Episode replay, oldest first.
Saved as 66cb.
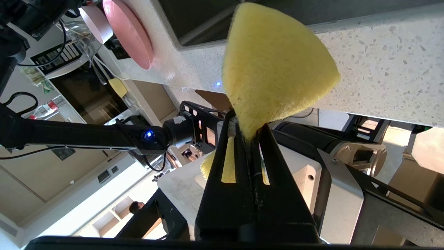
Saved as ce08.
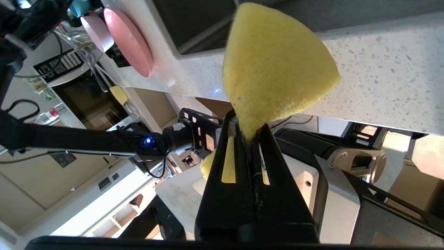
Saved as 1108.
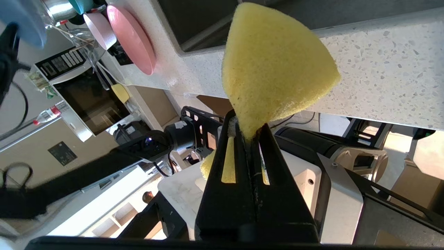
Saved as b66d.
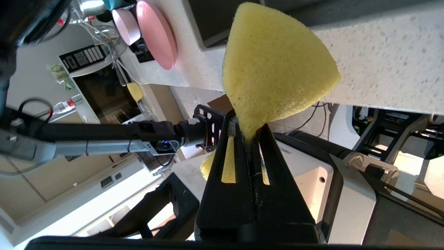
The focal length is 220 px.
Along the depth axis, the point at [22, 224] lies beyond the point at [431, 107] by 2.75 m.
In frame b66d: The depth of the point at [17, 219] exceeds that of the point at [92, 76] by 1.66 m.
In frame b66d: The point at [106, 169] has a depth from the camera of 3.63 m.
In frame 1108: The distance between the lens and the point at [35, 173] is 3.05 m.
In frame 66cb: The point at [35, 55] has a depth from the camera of 1.15 m.
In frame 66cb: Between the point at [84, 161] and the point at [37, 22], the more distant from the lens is the point at [84, 161].
